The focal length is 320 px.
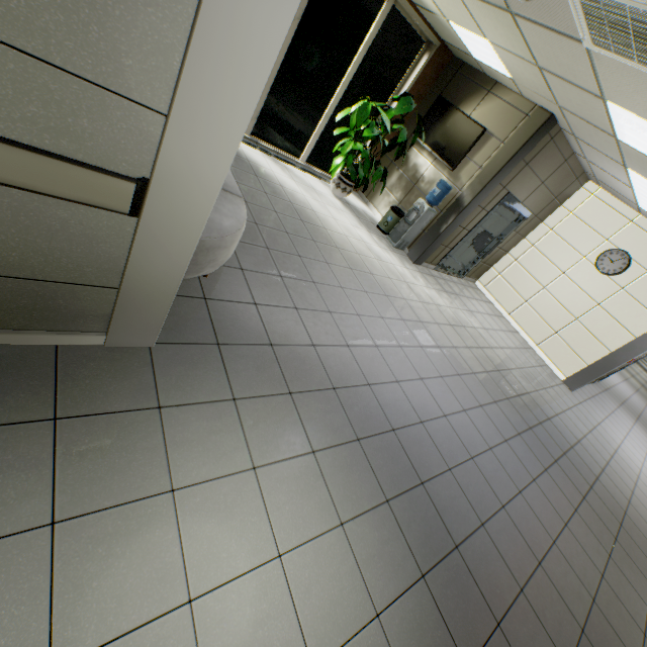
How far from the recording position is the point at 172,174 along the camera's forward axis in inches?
56.0

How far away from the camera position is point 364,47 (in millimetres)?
5977

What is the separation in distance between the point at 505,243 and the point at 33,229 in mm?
9013

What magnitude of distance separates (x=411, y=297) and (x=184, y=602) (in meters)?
5.02

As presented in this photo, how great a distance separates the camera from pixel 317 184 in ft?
22.9

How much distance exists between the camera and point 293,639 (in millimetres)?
1625

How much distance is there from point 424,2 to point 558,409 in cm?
738

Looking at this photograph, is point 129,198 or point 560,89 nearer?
point 129,198

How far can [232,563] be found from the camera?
1.69 m

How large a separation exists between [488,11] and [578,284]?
5.97m

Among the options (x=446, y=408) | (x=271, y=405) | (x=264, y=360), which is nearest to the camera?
(x=271, y=405)

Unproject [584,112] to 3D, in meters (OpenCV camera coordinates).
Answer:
(3.48, -2.81, 4.31)

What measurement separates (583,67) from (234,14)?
4063mm

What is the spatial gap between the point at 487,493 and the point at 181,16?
4.09m

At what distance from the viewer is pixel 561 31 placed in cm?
308

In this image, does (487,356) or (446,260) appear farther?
(446,260)

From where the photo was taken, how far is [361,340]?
3.83 m

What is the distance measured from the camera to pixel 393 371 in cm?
377

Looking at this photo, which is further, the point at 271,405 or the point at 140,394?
the point at 271,405

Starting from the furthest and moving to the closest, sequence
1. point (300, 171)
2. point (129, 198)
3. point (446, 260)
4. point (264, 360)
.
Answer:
point (446, 260), point (300, 171), point (264, 360), point (129, 198)

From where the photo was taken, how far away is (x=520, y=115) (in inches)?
222

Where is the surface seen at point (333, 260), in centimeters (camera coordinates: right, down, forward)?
(14, -95, 486)

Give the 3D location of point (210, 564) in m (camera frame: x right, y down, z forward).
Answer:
(-0.57, 1.22, 1.64)
